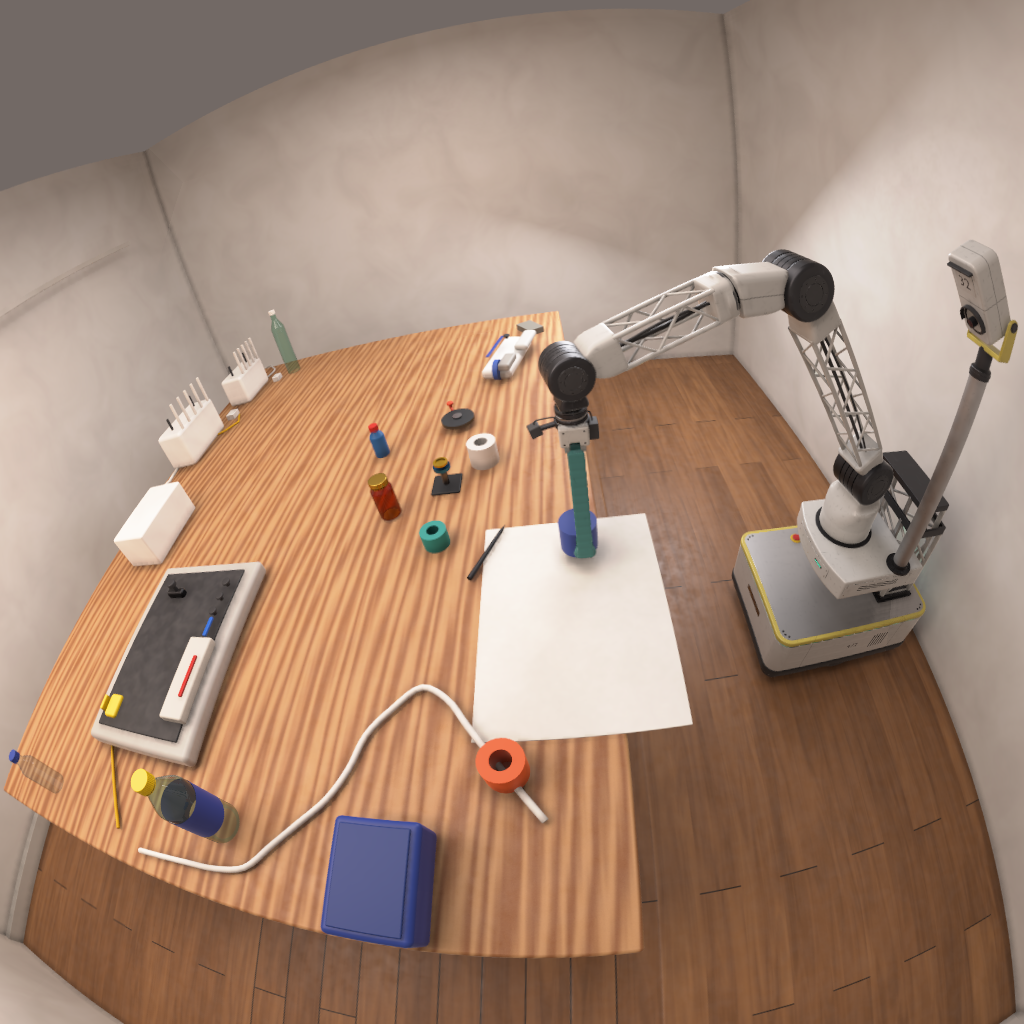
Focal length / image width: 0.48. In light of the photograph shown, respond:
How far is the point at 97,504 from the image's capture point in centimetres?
212.5

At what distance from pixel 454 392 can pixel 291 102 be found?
8.110 feet

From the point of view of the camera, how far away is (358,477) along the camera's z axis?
1569mm

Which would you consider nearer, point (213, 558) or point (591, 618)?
point (591, 618)

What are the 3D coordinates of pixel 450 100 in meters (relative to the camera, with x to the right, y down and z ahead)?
(-0.375, -2.509, 2.215)

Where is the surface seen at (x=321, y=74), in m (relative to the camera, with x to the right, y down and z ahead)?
(-1.195, -2.745, 2.015)

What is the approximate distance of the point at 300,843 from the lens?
723 millimetres

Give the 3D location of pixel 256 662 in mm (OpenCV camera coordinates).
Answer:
(-637, 375, 1062)

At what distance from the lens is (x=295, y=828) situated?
2.424 ft

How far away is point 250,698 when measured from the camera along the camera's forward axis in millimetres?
985

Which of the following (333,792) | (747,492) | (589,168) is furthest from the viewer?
(589,168)

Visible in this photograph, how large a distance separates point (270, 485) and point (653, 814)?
173.0 centimetres

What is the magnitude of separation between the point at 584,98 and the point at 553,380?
269.6cm

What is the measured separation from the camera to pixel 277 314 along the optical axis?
318.0cm

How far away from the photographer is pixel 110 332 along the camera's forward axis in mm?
2189

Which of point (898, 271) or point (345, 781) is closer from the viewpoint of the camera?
point (345, 781)

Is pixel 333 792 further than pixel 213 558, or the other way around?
pixel 213 558

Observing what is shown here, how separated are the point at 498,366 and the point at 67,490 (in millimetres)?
2443

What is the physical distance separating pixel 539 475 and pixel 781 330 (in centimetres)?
210.1

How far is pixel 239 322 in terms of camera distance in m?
3.198

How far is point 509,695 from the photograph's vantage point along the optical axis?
0.921 meters

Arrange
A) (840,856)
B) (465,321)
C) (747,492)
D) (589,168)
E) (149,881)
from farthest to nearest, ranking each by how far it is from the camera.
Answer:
(465,321)
(589,168)
(747,492)
(149,881)
(840,856)

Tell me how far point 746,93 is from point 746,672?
10.301ft
